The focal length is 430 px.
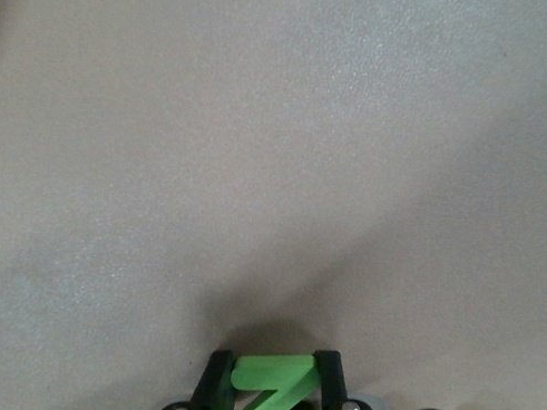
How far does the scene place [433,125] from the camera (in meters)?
0.148

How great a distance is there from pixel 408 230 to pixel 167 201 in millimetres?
85

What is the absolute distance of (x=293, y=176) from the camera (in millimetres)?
151

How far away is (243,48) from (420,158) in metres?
0.072

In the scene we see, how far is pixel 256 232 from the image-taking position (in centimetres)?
15.3

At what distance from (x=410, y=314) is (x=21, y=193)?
0.471 feet

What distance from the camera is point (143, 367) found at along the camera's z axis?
0.159m

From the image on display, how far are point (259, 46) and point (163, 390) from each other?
0.419 ft

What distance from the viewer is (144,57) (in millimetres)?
149

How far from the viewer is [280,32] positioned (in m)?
0.147

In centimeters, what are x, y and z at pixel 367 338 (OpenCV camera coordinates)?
(3.5, 4.9, 15.5)

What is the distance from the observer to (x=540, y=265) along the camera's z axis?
0.494 feet

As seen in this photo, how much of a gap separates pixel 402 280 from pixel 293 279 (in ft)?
0.130

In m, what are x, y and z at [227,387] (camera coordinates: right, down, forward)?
(-0.015, 0.062, 0.146)

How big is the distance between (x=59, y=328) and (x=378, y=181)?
0.411 ft

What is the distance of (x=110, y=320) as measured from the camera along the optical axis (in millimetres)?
157

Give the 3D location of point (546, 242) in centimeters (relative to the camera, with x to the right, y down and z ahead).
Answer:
(10.0, 1.4, 15.0)

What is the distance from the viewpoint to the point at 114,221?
0.154 m
